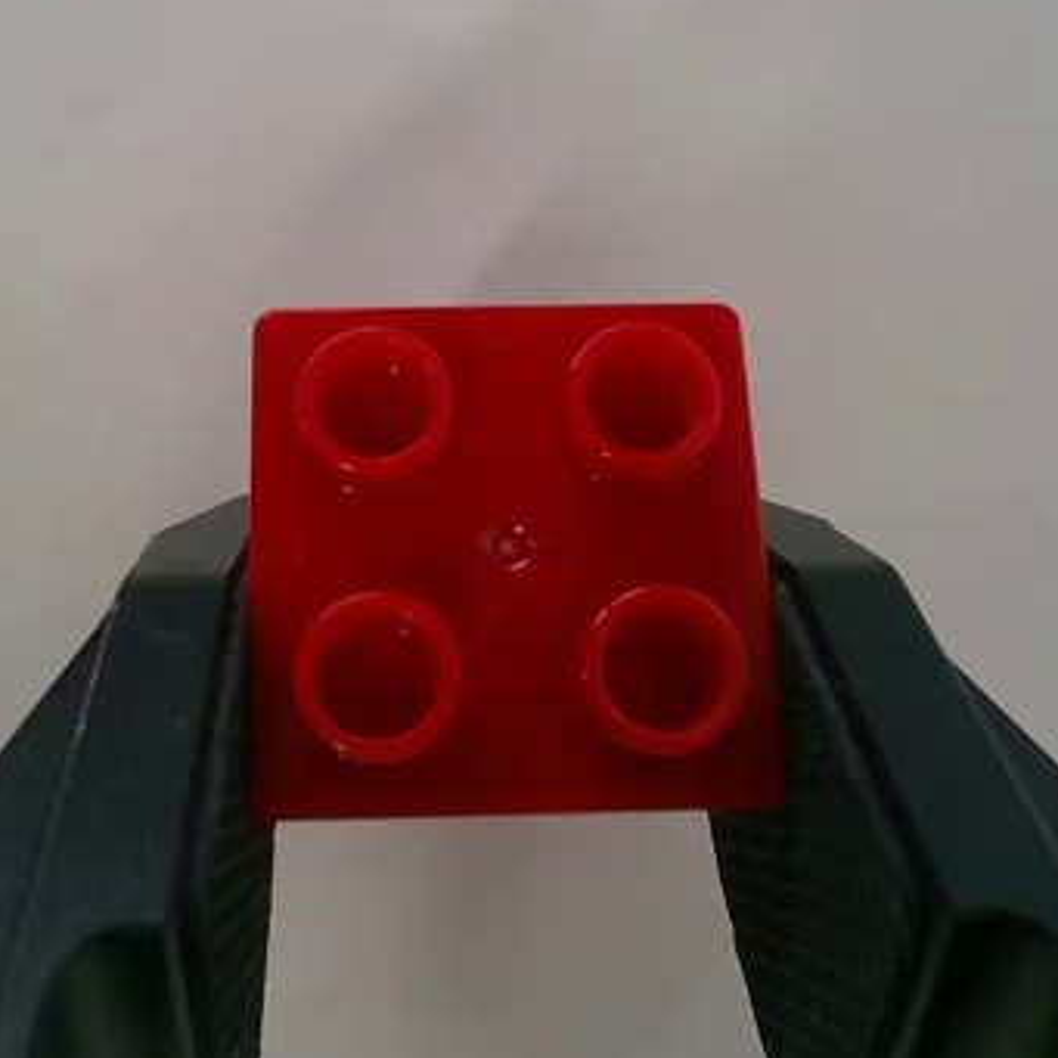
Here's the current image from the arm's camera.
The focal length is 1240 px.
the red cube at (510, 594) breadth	3 centimeters.
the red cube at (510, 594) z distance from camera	8 centimeters.
